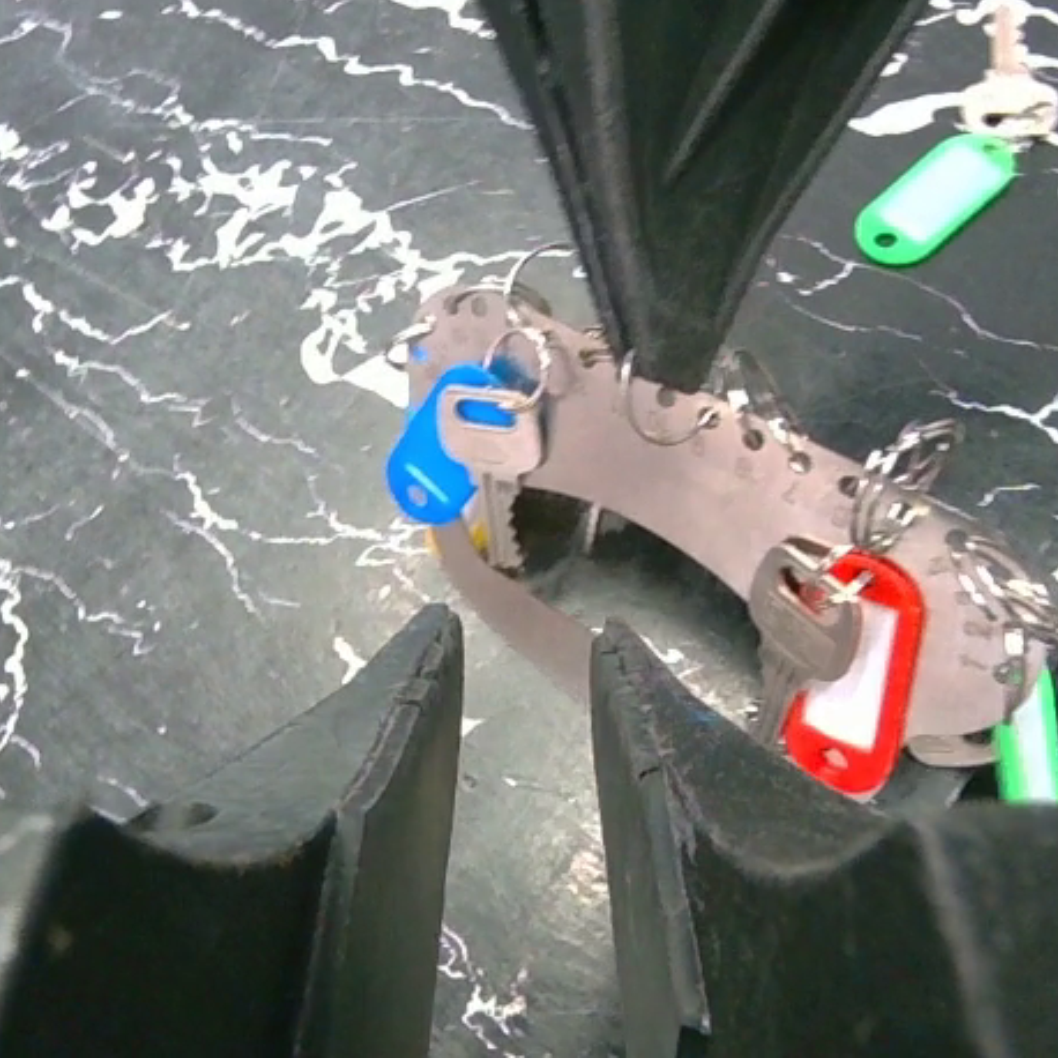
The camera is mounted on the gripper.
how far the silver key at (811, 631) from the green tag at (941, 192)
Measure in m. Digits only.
0.150
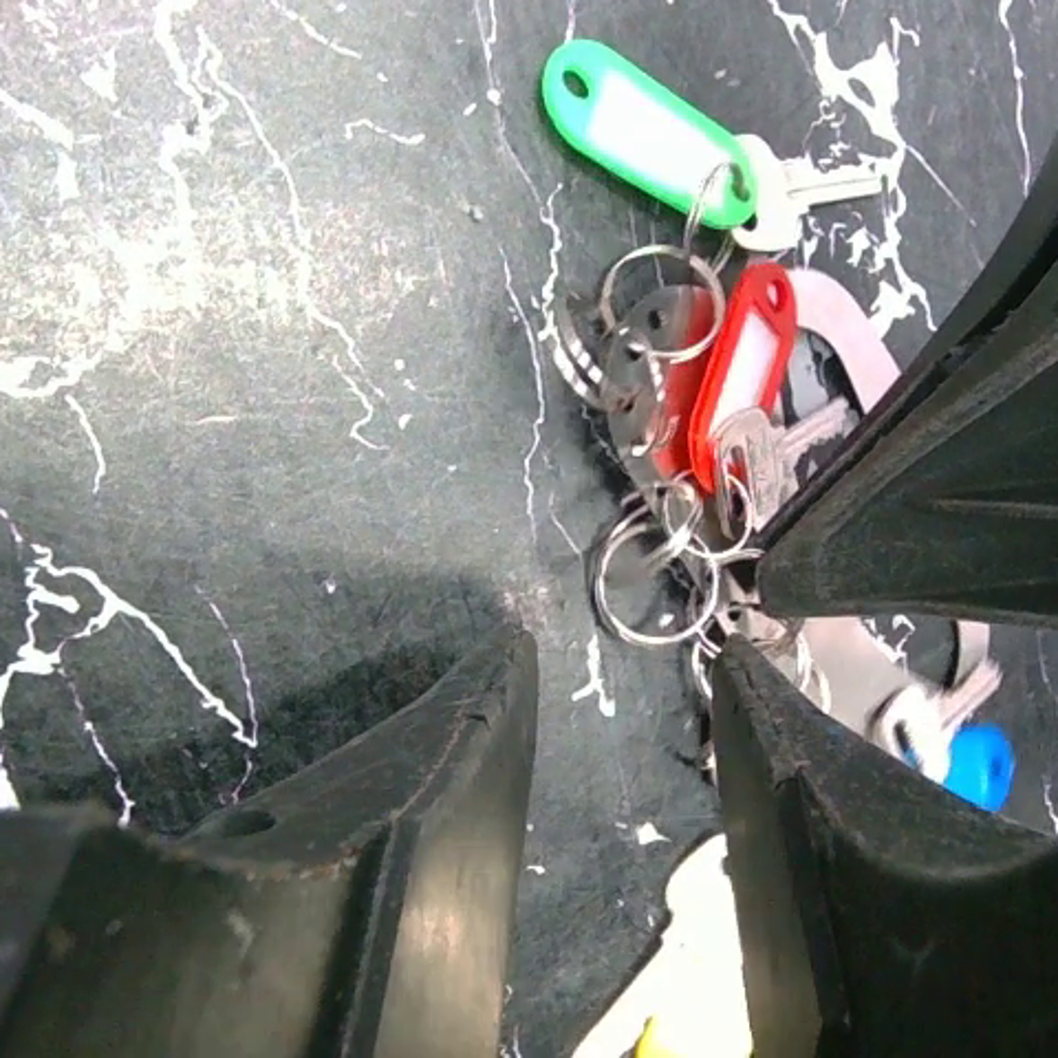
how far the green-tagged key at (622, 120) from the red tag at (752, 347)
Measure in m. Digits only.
0.048
